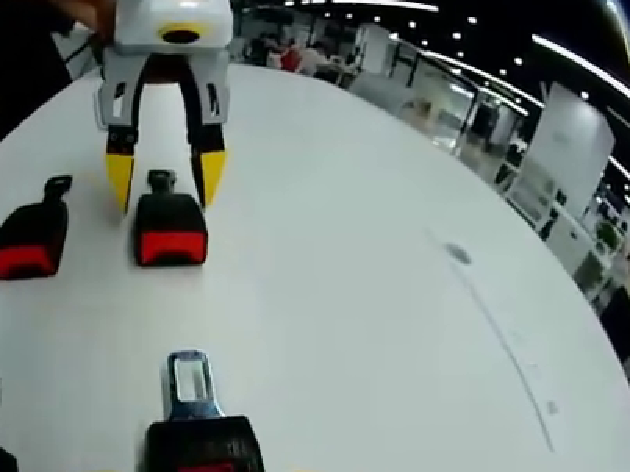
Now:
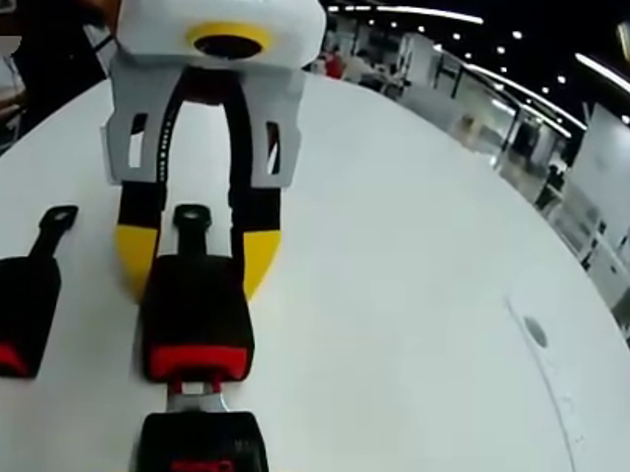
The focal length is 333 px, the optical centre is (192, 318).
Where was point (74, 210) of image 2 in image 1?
[69, 178]
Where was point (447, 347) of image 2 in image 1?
[366, 254]
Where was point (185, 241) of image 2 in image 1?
[157, 188]
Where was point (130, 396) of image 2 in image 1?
[127, 284]
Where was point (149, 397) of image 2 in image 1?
[139, 279]
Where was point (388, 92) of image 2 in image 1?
[342, 82]
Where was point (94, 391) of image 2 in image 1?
[100, 279]
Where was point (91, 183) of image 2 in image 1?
[81, 158]
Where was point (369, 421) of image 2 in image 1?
[300, 292]
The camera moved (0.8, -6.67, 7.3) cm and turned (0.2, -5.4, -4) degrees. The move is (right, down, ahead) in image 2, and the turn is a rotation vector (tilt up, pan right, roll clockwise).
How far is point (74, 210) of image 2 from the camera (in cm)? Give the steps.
In image 1: (69, 178)
Lens distortion: too large to triangulate
Depth by eye ≈ 24.9 cm
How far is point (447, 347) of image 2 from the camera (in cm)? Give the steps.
In image 1: (366, 254)
Lens distortion: too large to triangulate
Depth by eye ≈ 18.6 cm
